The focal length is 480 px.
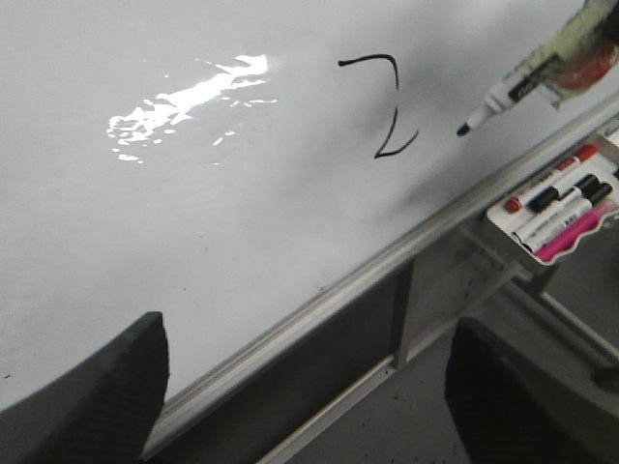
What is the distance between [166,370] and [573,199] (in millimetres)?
533

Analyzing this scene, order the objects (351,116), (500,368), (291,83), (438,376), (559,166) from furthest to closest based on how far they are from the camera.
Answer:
(438,376) → (559,166) → (351,116) → (291,83) → (500,368)

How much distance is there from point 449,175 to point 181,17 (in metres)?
0.21

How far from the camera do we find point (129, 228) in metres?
0.26

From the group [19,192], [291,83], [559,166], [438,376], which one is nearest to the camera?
[19,192]

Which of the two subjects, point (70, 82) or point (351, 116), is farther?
point (351, 116)

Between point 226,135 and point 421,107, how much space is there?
13.9cm

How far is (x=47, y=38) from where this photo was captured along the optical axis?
0.23 metres

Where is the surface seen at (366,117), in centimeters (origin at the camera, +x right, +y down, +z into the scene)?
(3.6, -6.2, 31.1)

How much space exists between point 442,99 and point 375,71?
0.06 metres

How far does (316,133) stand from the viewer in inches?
11.72

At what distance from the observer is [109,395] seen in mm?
82

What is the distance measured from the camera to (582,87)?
0.23m

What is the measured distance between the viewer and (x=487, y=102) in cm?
23.8

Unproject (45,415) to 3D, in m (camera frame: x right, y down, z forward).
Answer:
(-0.039, 0.030, 0.071)

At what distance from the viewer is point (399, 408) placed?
3.515 ft

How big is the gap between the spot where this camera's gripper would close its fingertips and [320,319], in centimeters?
20.6

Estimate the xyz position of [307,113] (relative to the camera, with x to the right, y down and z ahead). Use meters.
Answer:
(-0.002, -0.061, 0.292)

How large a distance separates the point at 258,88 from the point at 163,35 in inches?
2.25

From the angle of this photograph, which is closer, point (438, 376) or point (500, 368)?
point (500, 368)

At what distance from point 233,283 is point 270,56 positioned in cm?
13.7

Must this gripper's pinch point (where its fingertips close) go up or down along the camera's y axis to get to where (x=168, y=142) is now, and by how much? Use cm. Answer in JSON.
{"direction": "up", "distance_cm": 7.1}

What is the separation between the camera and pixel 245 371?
0.990ft

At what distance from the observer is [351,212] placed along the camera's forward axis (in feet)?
1.05

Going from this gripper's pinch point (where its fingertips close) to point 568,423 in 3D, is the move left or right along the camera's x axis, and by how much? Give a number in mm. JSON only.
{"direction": "right", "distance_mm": 39}

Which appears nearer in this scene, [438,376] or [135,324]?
[135,324]

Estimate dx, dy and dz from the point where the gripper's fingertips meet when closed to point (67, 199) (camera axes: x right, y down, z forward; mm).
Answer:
(-122, -40, 126)
